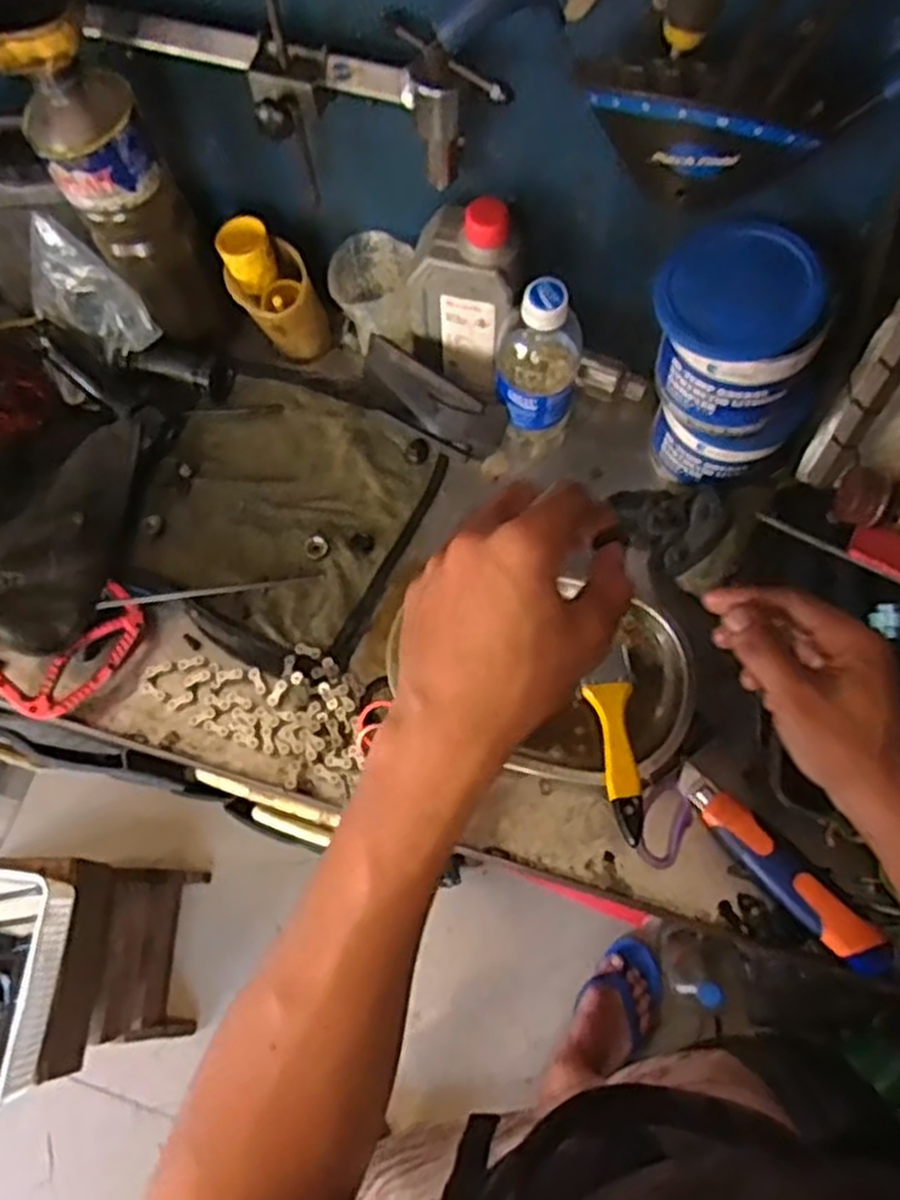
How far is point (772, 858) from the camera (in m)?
0.542
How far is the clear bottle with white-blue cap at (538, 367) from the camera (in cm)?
63.7
